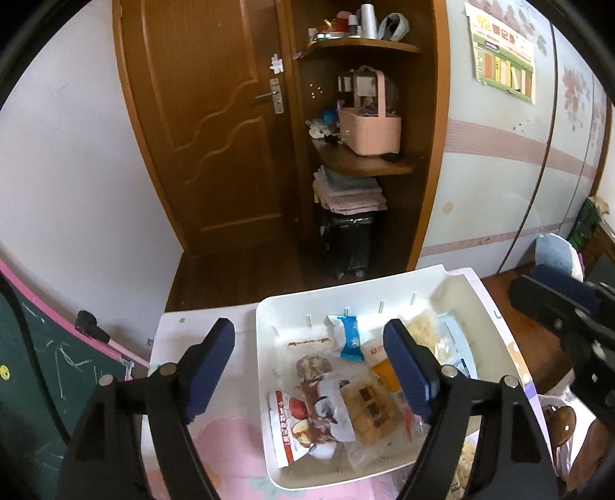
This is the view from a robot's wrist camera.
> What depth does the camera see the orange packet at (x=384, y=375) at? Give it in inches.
10 inches
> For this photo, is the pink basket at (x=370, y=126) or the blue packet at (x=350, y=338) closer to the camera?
The blue packet
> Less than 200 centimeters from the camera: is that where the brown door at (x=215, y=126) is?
Yes
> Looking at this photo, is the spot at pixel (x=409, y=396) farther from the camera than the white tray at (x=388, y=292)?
No
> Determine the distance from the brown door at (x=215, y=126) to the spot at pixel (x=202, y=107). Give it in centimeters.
13 centimeters
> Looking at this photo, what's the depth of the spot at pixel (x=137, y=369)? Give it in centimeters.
47 centimeters
